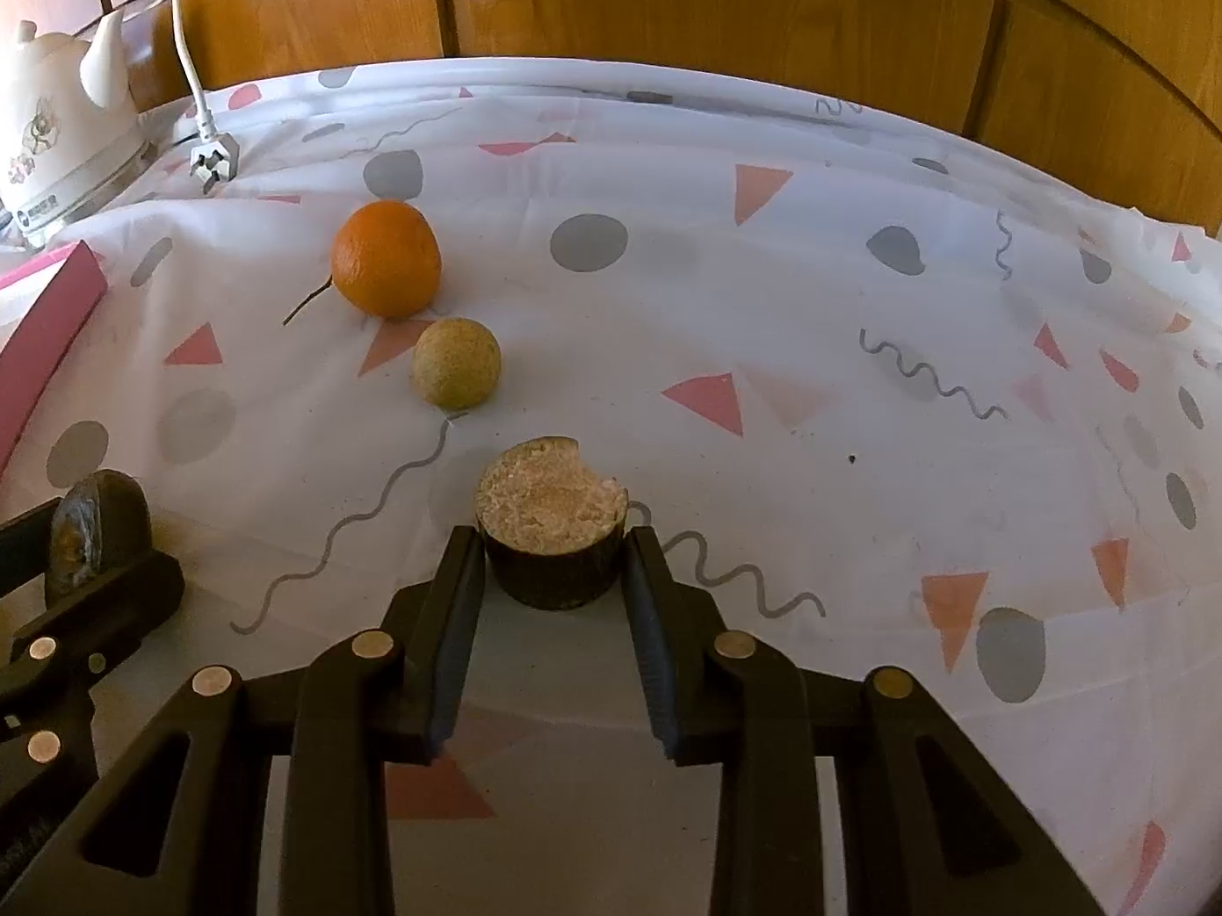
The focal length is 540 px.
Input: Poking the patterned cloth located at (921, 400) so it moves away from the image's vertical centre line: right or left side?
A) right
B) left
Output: B
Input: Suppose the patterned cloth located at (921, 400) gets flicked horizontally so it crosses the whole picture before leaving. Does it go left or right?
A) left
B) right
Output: A
